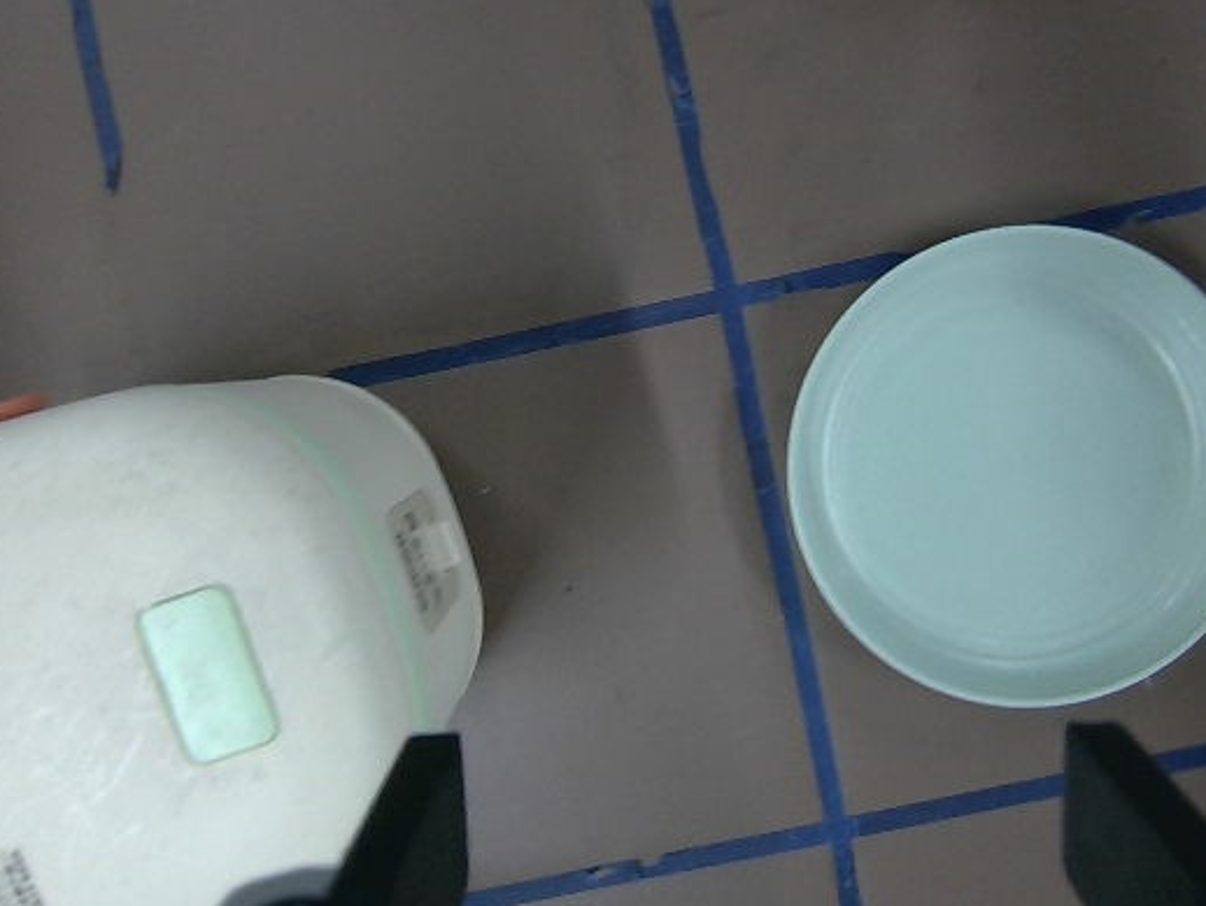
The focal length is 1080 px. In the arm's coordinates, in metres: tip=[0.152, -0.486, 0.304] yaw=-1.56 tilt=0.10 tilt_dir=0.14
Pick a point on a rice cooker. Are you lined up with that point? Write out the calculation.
Rice cooker: at (161, 578)
Going straight down, the gripper lands at: (718, 507)
Gap right in the picture ≈ -0.151 m
Gap up in the picture ≈ 0.007 m (measured parallel to the ground, though from here the point appears below the landing spot)
Picture right, in the arm's axes = (cos(yaw), sin(yaw)) = (cos(-1.56), sin(-1.56)) = (0.011, -1.000)
Picture up, in the arm's axes = (-sin(yaw), cos(yaw)) = (1.000, 0.011)
Move = gap right · picture right + gap up · picture up = -0.151 · (0.011, -1.000) + 0.007 · (1.000, 0.011) = (0.005, 0.151) m
Goal = tip + move = (0.152, -0.486) + (0.005, 0.151) = (0.157, -0.335) m
Distance to move = √(0.005² + 0.151²) = 0.151 m
Lined up (within 0.02 m)? 0.151 ≥ 0.02, so no
